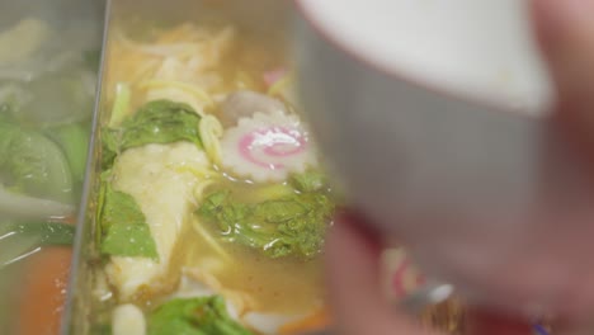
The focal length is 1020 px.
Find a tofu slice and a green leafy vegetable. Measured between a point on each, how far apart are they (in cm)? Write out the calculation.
Tofu slice: at (159, 208), depth ≈ 40.7 cm
Green leafy vegetable: at (272, 221), depth ≈ 40.9 cm
Difference in the image plane ≈ 4.5 cm
Depth difference = 40.9 − 40.7 = 0.2 cm
Straight-line distance = √(difference in the image plane² + depth difference²) = √(4.5² + 0.2²) = 4.5 cm
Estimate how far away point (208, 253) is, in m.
0.40
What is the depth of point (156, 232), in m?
0.40
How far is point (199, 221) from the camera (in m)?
0.41
